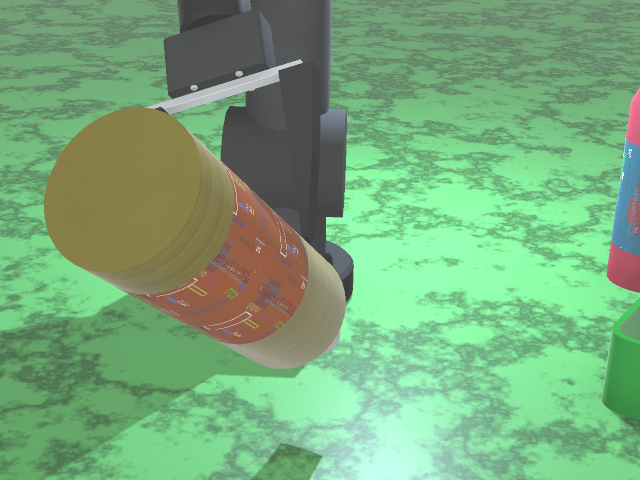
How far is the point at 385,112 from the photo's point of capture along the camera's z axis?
159.6cm

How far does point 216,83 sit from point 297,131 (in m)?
0.076

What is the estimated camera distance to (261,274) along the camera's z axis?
1.777 ft

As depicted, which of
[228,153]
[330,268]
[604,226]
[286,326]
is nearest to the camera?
[286,326]

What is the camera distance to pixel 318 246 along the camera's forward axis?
0.928 meters

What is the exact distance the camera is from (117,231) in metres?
0.471

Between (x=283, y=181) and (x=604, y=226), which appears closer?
(x=283, y=181)

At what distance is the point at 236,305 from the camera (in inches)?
21.36

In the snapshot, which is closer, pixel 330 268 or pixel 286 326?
pixel 286 326

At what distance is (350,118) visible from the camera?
5.115 feet

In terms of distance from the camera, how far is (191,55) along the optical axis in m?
0.671

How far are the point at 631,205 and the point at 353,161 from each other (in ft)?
1.586

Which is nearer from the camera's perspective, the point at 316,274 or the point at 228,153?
the point at 316,274

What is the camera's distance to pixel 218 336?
0.586m

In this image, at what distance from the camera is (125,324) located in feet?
2.954

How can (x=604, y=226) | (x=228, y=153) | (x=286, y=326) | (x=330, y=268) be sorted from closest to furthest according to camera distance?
(x=286, y=326) → (x=330, y=268) → (x=228, y=153) → (x=604, y=226)

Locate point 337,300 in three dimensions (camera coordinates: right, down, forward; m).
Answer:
(0.012, 0.041, 0.655)

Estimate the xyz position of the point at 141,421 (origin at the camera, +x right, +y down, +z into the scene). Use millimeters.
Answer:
(-139, 142, 753)

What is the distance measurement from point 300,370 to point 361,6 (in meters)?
1.887

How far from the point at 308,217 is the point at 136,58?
1.427 metres

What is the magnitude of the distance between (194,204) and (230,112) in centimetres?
44.3

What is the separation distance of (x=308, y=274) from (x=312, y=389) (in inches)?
8.75

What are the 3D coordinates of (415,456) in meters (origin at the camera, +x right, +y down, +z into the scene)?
(0.071, 0.161, 0.716)
